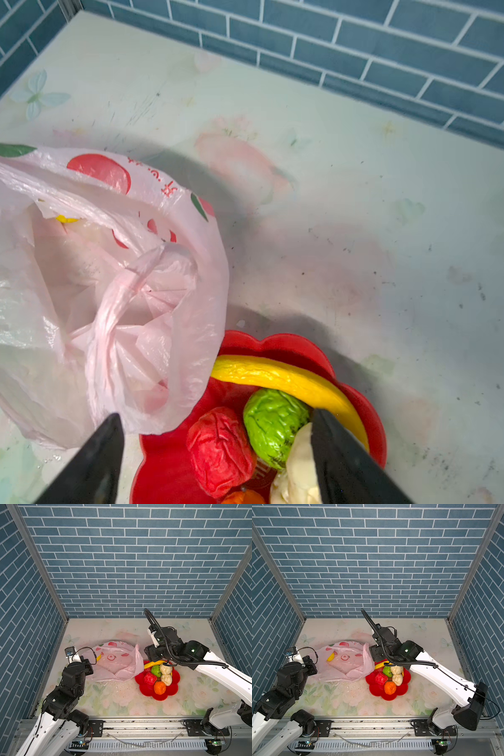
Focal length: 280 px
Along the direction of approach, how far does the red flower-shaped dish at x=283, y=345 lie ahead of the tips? Roughly 18.2 centimetres ahead of the tips.
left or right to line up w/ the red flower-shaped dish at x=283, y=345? Confirmed: right.
